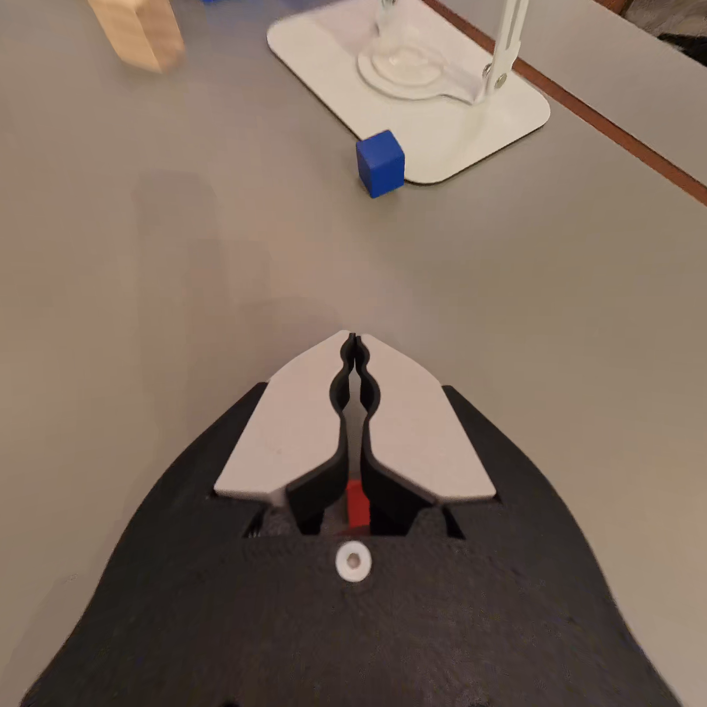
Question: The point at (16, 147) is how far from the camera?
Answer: It's about 211 millimeters away.

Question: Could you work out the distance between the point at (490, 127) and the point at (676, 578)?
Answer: Estimated: 315 millimeters.

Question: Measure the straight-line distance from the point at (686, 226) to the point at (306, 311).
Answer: About 292 millimeters, straight-line.

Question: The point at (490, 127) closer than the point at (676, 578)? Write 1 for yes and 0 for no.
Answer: 0

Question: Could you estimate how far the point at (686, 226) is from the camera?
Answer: Somewhere near 224 millimeters.

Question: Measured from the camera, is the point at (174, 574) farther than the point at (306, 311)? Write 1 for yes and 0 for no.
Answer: 0

